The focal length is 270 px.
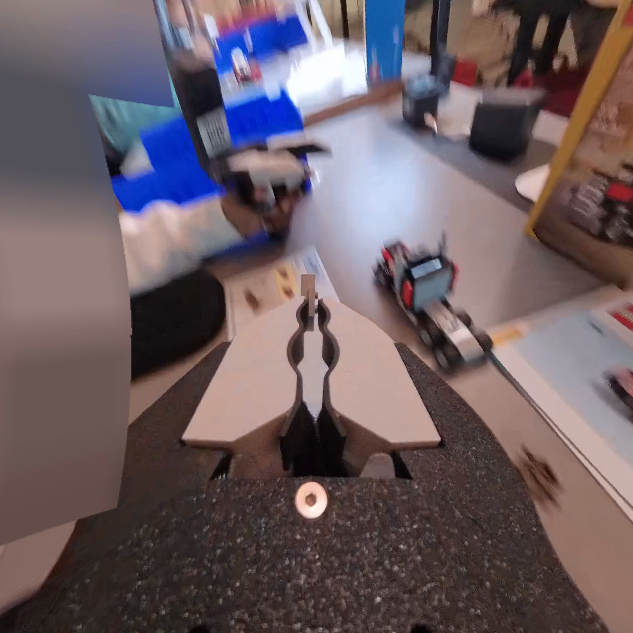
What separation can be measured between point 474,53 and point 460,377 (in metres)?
4.35

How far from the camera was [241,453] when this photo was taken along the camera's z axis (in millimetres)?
63

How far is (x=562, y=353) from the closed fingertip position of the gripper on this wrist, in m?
0.20

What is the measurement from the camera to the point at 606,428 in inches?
6.63

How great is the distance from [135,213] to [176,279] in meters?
0.14

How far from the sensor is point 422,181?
0.39 m

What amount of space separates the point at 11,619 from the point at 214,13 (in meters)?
2.25

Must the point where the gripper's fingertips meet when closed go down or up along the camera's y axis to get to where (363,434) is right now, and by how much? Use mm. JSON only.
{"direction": "down", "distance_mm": 38}

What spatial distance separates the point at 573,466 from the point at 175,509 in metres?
0.22

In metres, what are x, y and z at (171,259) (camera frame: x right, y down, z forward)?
(-0.191, -0.075, 0.350)

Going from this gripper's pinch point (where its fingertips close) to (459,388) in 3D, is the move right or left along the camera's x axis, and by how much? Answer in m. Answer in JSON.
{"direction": "right", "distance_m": 0.112}

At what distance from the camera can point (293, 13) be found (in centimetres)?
116.2

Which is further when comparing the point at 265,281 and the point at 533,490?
the point at 265,281

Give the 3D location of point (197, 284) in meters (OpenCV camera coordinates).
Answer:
(-0.148, -0.040, 0.330)

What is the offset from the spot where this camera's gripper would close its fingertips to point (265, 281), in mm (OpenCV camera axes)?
(-62, -35, 186)

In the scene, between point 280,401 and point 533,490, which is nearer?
point 280,401

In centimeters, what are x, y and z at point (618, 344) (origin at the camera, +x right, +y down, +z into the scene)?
(22.4, 2.1, 19.6)

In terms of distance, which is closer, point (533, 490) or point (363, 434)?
point (363, 434)

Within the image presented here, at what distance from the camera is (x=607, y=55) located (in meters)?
0.17

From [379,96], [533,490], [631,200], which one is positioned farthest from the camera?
[379,96]

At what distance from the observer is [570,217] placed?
235mm

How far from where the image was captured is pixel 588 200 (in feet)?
0.71

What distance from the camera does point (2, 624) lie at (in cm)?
16.3

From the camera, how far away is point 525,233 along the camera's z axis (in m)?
0.28

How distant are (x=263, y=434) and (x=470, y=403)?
0.610ft

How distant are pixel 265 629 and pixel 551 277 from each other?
31.7 cm

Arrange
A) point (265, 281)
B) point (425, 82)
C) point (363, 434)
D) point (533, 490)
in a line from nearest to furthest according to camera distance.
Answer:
point (363, 434), point (533, 490), point (265, 281), point (425, 82)
